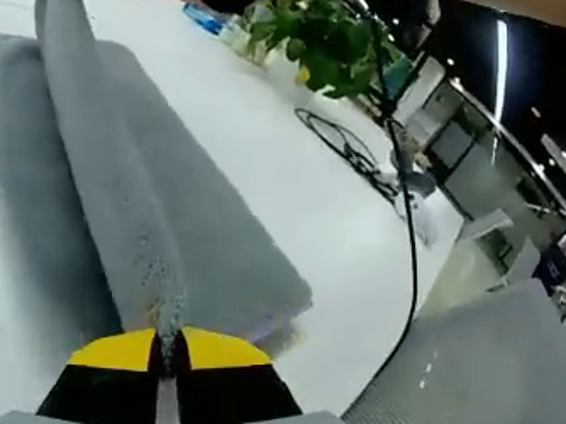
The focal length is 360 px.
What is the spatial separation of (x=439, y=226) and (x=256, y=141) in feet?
2.41

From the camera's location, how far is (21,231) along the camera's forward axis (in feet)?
0.49

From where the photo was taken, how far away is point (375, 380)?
0.28m

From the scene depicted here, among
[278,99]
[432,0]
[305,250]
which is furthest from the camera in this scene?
[432,0]

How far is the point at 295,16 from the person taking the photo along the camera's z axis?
0.76 meters

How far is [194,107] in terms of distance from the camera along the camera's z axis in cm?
42.9

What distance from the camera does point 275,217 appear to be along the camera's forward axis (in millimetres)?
359

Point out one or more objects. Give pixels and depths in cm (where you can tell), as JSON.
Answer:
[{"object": "grey mesh chair", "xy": [483, 416]}, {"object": "grey towel", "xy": [143, 178]}, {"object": "black cable", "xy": [414, 267]}, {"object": "potted plant", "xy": [332, 46], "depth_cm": 76.4}]

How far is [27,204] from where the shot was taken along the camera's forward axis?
164 mm

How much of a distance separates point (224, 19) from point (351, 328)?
901 mm

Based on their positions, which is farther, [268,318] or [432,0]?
[432,0]

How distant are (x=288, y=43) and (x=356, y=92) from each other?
0.641ft

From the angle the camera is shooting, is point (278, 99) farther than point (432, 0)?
No

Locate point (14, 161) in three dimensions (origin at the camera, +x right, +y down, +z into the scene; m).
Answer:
(-0.163, -0.028, 0.174)

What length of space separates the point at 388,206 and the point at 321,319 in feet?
1.60

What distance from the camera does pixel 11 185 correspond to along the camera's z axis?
0.533 feet

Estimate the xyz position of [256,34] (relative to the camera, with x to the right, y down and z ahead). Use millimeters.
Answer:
(-46, -416, 781)

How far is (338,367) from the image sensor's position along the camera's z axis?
0.26 m
